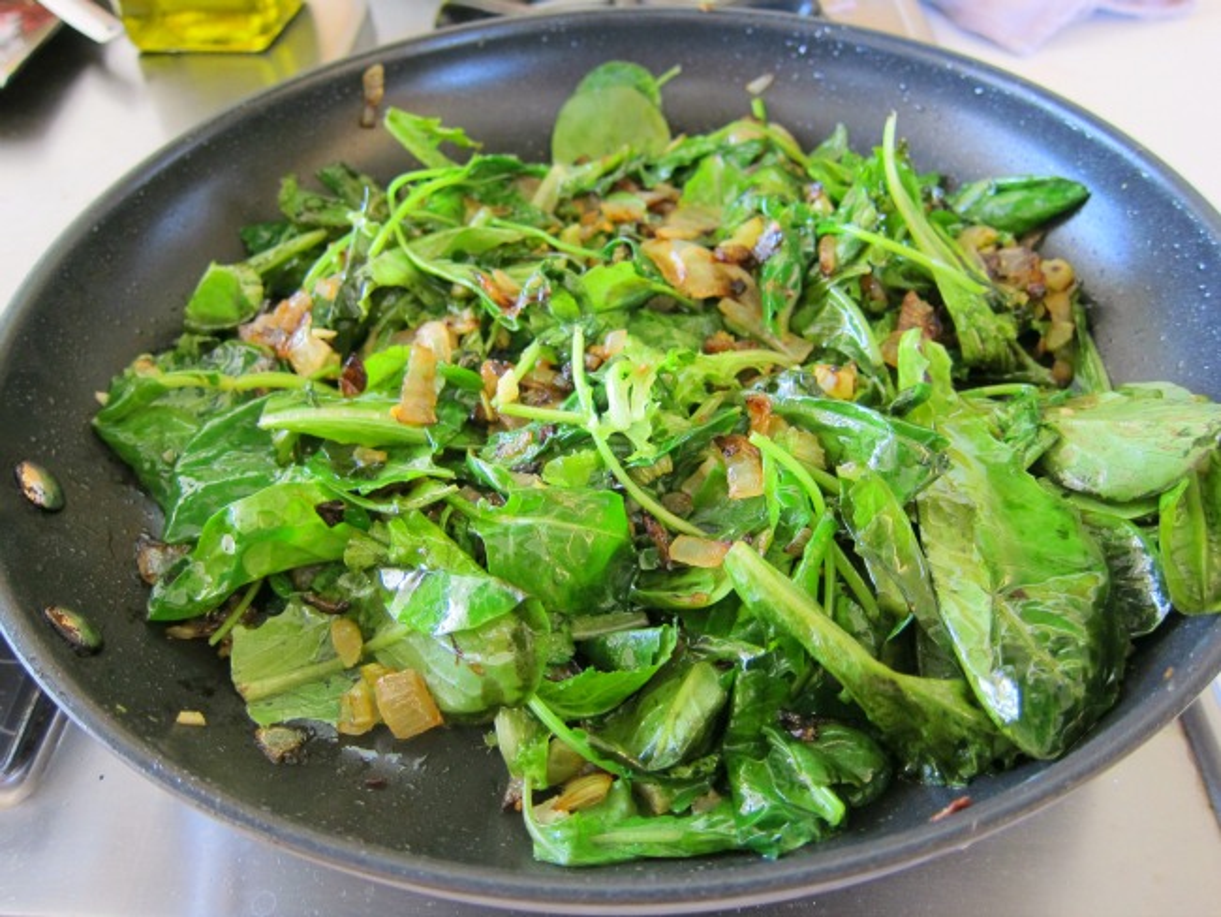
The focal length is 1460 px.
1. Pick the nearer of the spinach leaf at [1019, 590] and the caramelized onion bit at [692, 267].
It's the spinach leaf.
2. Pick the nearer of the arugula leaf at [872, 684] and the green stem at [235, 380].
It's the arugula leaf.
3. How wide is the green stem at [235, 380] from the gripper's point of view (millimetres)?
Probably around 3 millimetres.
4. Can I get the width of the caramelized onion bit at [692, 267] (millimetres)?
About 14 millimetres.
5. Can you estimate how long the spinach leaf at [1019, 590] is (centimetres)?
Probably 8.3 centimetres.
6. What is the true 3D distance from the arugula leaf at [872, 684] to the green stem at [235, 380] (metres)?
I'd say 0.177 metres.
